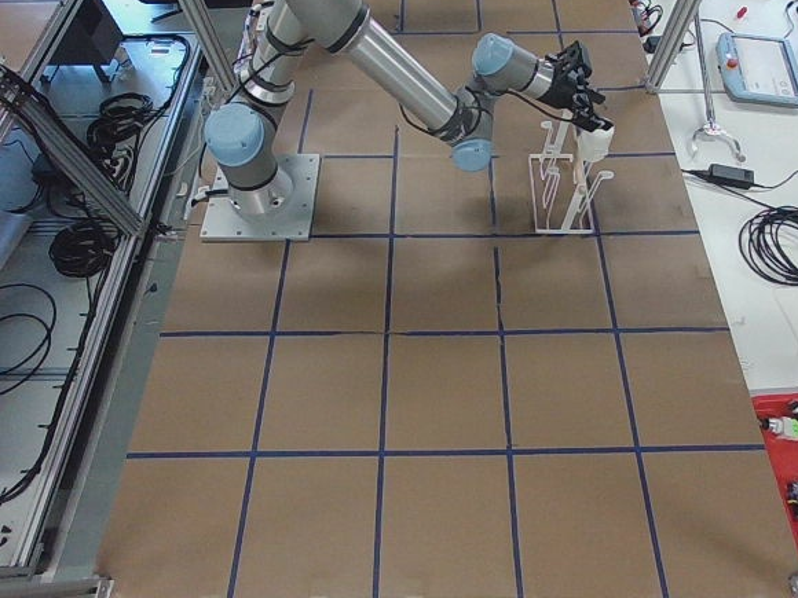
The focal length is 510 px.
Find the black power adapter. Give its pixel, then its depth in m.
(739, 176), 1.332 m
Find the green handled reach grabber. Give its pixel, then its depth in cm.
(710, 127), 141.9 cm
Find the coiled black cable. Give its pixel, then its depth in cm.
(762, 255), 122.7 cm
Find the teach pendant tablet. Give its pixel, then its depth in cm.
(753, 69), 151.8 cm
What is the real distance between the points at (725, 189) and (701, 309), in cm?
43.2
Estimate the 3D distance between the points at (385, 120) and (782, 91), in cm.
114.0
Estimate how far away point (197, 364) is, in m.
1.03
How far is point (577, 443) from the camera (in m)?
0.95
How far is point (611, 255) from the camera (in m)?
1.15
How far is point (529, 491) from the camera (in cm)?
91.0
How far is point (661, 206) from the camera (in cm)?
121.4
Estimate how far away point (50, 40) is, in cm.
153.2
